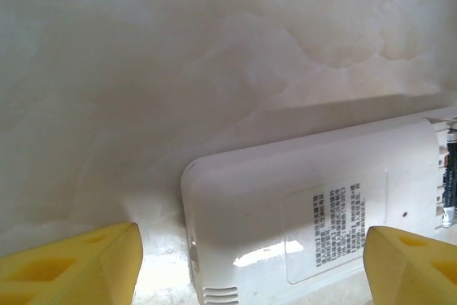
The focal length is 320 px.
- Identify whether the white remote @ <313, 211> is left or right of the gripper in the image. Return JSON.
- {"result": "right"}
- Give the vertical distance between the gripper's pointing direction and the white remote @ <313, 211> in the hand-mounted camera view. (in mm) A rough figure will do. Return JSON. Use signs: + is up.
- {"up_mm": 3}
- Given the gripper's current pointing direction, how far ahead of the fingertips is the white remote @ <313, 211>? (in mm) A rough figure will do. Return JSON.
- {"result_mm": 10}
